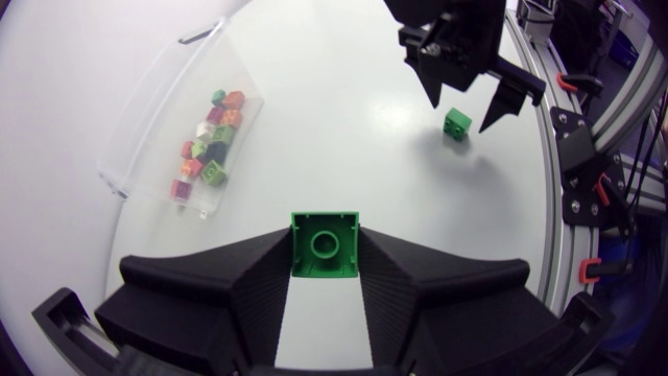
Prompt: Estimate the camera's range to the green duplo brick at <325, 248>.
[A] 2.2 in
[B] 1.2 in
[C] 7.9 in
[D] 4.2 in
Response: D

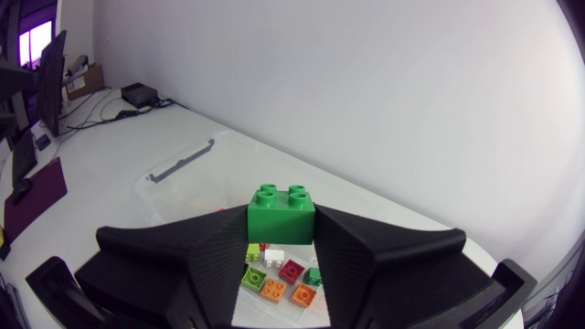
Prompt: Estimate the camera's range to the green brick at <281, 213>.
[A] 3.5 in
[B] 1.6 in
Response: A

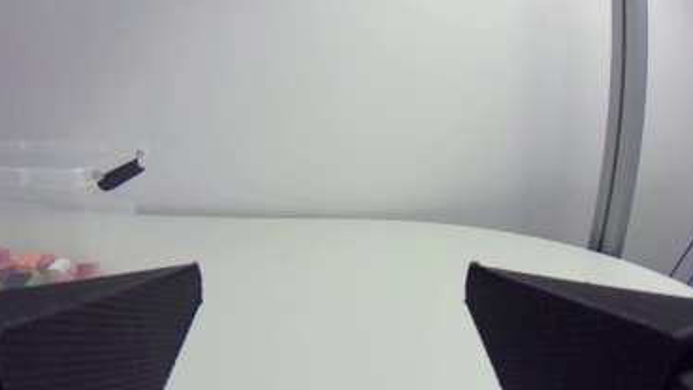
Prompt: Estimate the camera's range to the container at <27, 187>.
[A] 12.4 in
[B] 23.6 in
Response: A

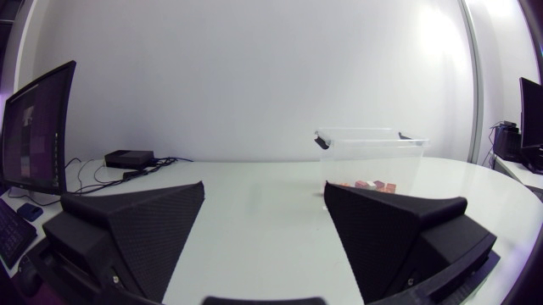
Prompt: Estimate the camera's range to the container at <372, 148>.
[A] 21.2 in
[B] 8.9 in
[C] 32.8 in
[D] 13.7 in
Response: D

